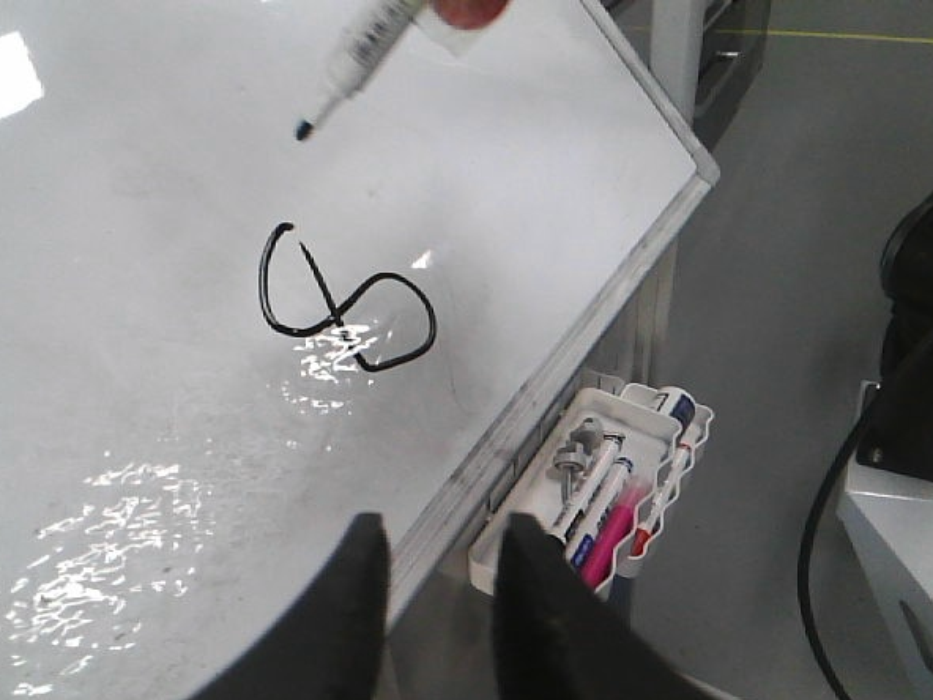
Q: Is the fingertip distance to the marker at pixel x=382, y=22 shorter than 0.07 meters?
A: No
